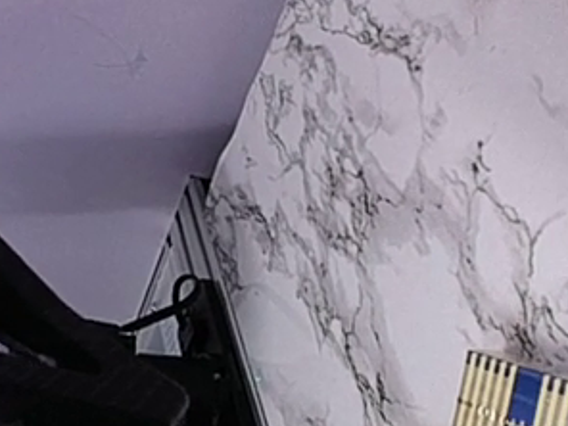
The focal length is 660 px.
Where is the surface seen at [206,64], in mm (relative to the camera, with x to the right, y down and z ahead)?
(-63, -126, 549)

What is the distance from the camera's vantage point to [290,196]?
42.7 centimetres

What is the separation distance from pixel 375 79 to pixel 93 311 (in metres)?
0.465

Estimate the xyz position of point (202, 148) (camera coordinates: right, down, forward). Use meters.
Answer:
(-0.074, -0.059, 0.601)

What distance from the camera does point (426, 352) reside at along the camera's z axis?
0.285 m

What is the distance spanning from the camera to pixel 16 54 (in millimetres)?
487

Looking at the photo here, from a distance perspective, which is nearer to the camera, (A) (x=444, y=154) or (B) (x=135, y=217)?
(A) (x=444, y=154)

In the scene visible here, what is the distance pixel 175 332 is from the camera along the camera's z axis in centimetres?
55.1

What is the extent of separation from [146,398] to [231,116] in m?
0.500

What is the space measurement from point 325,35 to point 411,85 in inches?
4.27

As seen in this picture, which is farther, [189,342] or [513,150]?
[189,342]

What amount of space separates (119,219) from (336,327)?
33.6 cm

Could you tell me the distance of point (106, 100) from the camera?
0.540m

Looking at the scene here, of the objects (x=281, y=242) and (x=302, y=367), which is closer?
(x=302, y=367)

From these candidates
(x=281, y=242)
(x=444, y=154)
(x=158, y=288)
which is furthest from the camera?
(x=158, y=288)

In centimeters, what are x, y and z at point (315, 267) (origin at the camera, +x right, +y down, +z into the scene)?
(1.8, 3.2, 38.5)

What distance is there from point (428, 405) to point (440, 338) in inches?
1.16

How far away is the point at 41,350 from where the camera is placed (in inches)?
4.54

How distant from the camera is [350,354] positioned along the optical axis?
0.339m

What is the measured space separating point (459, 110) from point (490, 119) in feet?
0.069

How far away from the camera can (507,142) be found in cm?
26.1

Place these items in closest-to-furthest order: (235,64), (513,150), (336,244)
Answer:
(513,150) < (336,244) < (235,64)

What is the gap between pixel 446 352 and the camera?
0.900 ft
